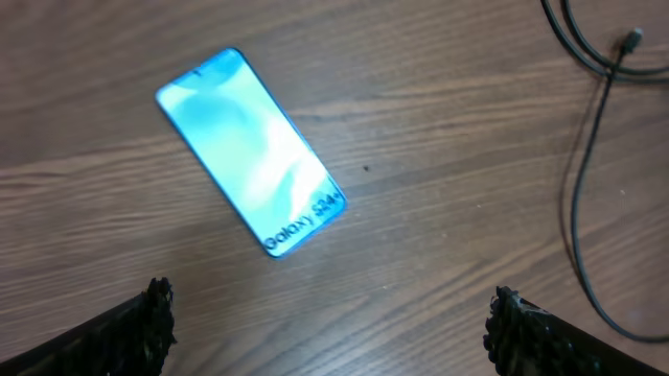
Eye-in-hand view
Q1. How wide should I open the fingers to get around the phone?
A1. 7.5 centimeters

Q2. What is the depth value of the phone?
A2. 26.2 centimeters

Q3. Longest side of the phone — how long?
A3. 15.6 centimeters

